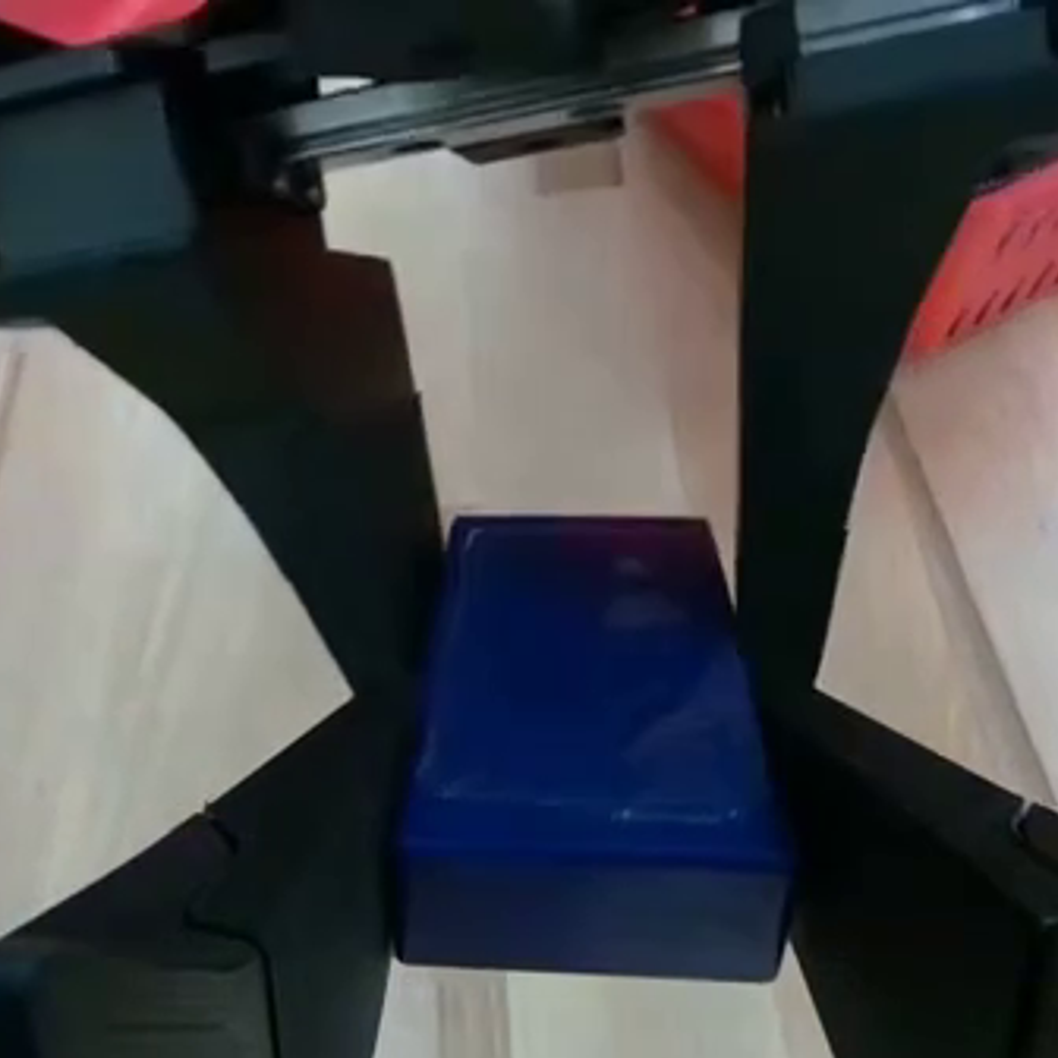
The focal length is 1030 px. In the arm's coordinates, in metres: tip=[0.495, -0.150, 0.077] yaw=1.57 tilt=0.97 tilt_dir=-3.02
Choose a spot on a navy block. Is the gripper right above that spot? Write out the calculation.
Navy block: at (599, 732)
Going straight down, the gripper lands at: (603, 733)
Offset right in the picture ~ 0.001 m
Offset up in the picture ~ -0.005 m
Picture right, in the arm's axes = (cos(yaw), sin(yaw)) = (cos(1.57), sin(1.57)) = (0.001, 1.000)
Picture up, in the arm's axes = (-sin(yaw), cos(yaw)) = (-1.000, 0.001)
Move = offset right * picture right + offset up * picture up = 0.001 * (0.001, 1.000) + (-0.005) * (-1.000, 0.001) = (0.005, 0.001) m
New position = tip + move = (0.495, -0.150) + (0.005, 0.001) = (0.500, -0.149) m
Length of the move = sqrt(0.005**2 + 0.001**2) = 0.005 m
Lined up (within 0.02 m)? 0.005 < 0.02, so yes
